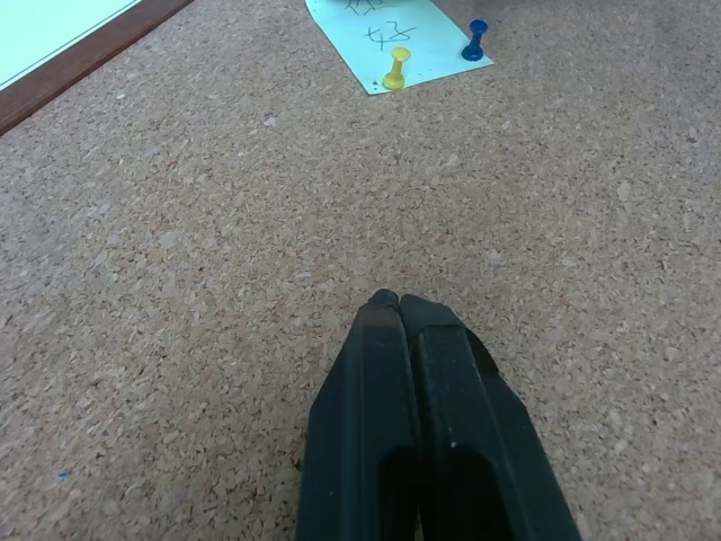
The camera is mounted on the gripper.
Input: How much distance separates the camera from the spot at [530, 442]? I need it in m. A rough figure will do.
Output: 0.06m
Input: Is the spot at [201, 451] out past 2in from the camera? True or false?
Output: true
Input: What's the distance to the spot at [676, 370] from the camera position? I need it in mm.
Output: 98mm
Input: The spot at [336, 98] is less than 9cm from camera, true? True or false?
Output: false
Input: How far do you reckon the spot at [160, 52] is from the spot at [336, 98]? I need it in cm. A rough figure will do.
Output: 8cm
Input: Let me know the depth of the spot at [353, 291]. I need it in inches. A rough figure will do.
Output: 4in
